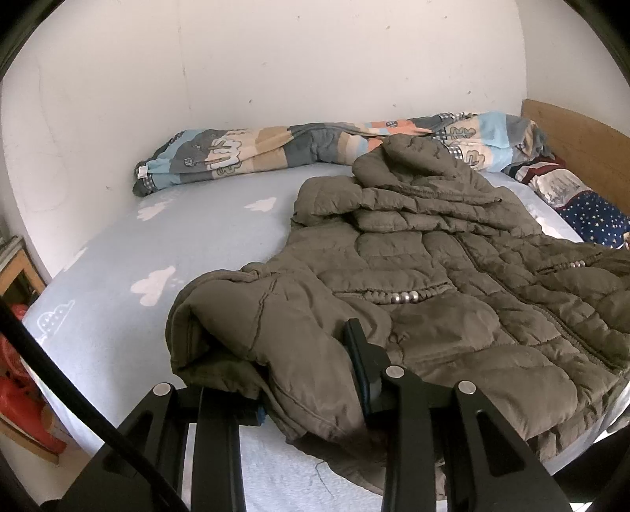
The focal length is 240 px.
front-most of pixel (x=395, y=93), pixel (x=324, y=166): pixel (x=324, y=166)
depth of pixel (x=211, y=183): 74.7 centimetres
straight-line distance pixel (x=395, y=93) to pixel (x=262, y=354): 131.0 centimetres
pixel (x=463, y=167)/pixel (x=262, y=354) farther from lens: pixel (x=463, y=167)
